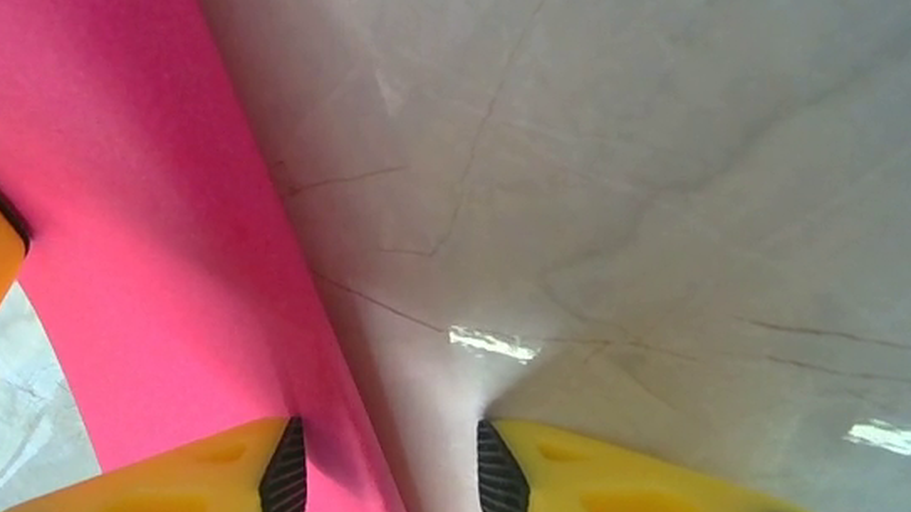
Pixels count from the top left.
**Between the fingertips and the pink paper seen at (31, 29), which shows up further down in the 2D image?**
The fingertips.

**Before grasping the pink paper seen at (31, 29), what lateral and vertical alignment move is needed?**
0.045 m left / 0.056 m up.

